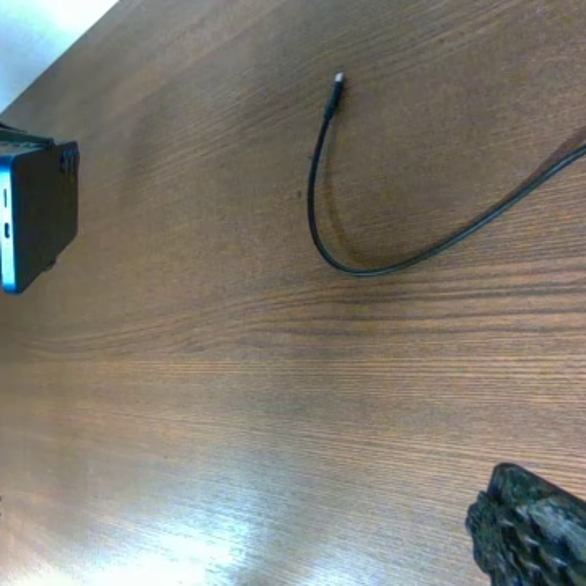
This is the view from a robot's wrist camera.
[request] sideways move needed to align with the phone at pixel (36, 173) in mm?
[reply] left by 116 millimetres
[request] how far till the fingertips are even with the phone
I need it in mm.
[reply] 229 millimetres
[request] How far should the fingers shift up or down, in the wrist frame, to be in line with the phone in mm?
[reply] up by 7 millimetres
